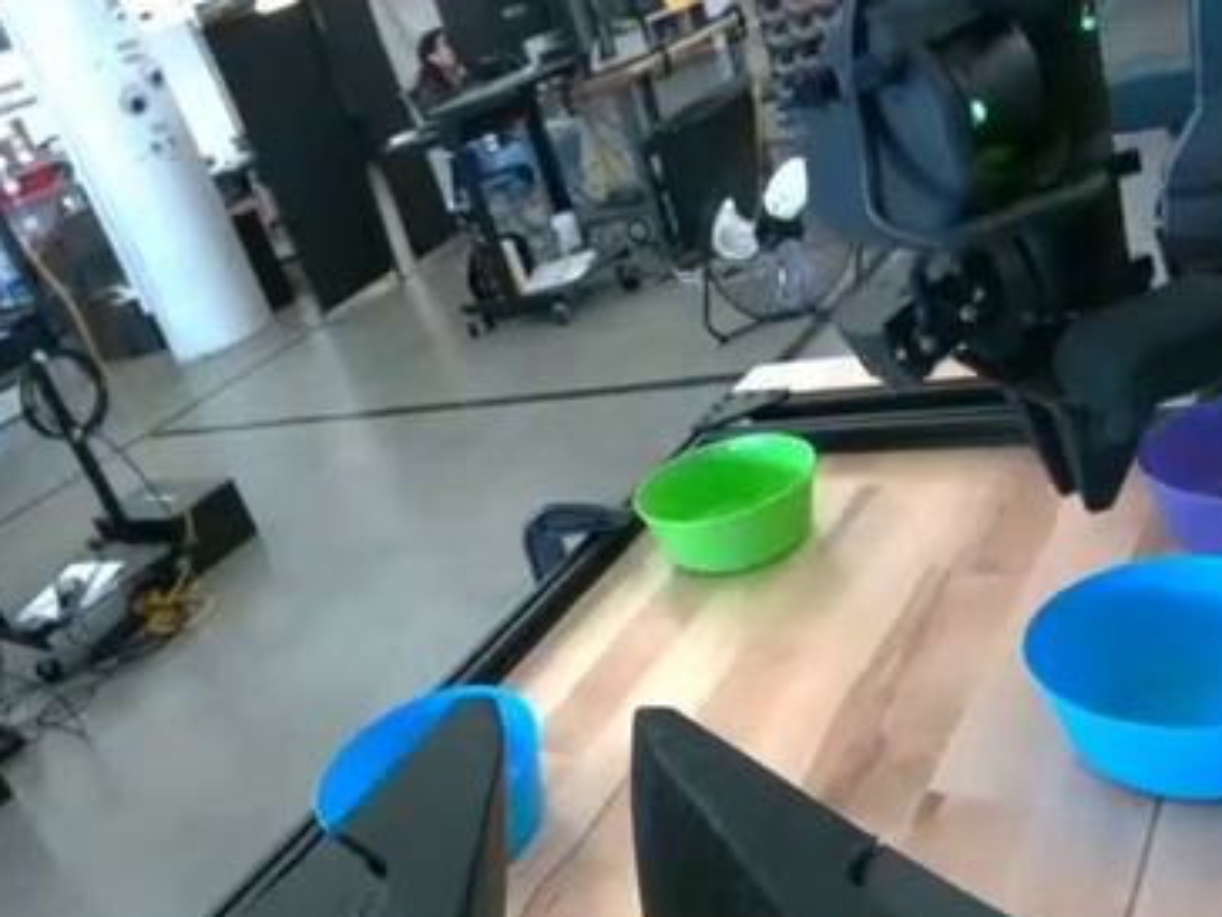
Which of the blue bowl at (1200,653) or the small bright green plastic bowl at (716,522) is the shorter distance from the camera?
blue bowl

